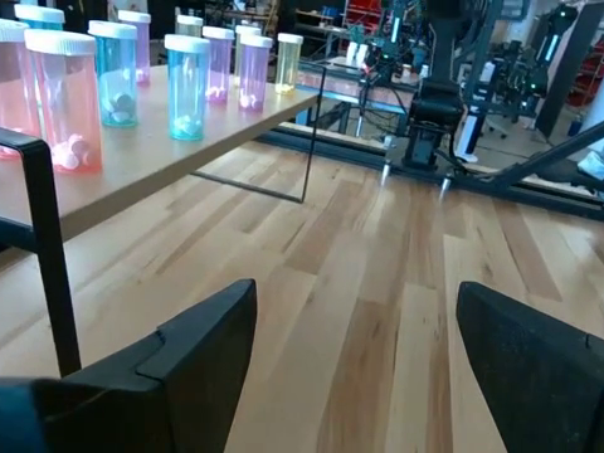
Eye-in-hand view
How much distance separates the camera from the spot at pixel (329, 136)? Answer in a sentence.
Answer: I'd say 80.2 centimeters.
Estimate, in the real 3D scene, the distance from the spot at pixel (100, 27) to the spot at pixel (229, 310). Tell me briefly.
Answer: Somewhere around 24.1 centimeters.
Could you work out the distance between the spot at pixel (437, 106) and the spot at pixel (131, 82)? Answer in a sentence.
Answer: I get 52.0 centimeters.
